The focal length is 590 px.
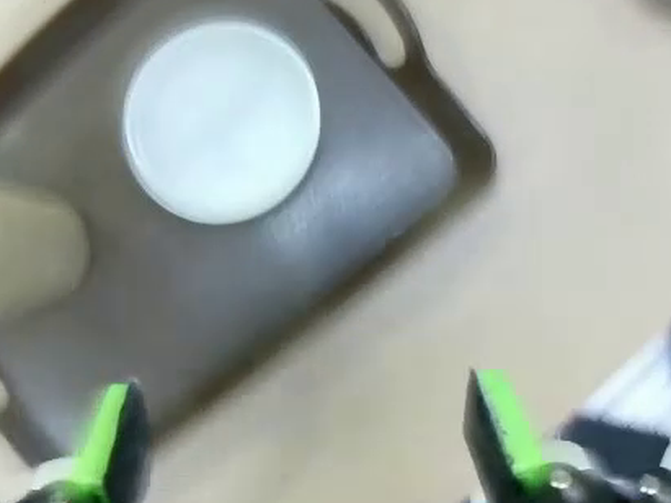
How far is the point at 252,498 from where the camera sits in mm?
389

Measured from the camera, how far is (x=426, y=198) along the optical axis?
375 mm

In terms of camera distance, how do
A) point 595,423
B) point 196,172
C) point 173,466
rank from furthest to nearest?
point 595,423 > point 173,466 > point 196,172

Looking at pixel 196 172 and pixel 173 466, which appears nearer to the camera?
pixel 196 172

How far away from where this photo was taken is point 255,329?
0.38 metres

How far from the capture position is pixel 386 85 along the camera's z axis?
37.3cm

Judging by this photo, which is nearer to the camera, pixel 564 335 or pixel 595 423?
pixel 564 335

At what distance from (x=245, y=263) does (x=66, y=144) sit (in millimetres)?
153

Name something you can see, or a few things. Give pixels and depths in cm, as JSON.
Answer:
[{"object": "white bowl", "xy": [221, 121], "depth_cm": 36.6}]

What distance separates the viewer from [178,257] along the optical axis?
379 millimetres

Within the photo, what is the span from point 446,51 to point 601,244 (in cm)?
16.8

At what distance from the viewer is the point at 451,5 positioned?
1.228 ft

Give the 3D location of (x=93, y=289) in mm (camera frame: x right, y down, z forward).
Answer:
(-165, 27, 381)

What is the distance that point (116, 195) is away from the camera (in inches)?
14.91

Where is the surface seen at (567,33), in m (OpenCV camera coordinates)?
(0.162, -0.151, 0.373)

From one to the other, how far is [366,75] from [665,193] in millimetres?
226

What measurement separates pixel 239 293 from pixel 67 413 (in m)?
0.16

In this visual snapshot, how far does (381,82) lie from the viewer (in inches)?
14.67
